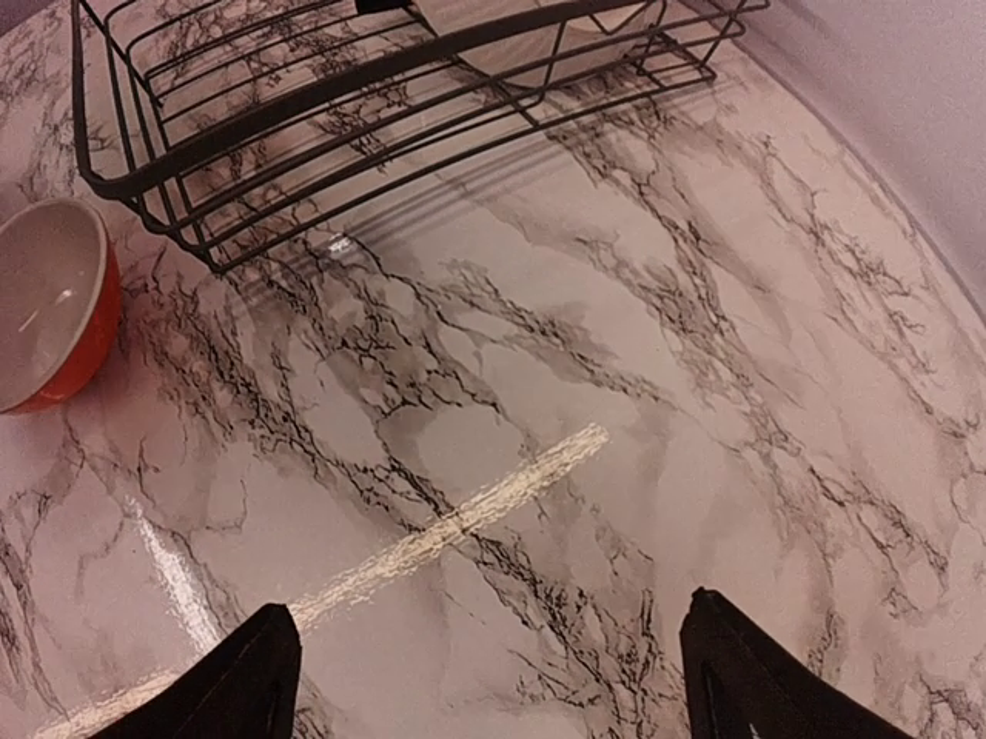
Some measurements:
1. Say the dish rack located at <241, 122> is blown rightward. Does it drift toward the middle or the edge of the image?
The middle
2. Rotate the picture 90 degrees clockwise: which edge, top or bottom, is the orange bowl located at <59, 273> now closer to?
Top
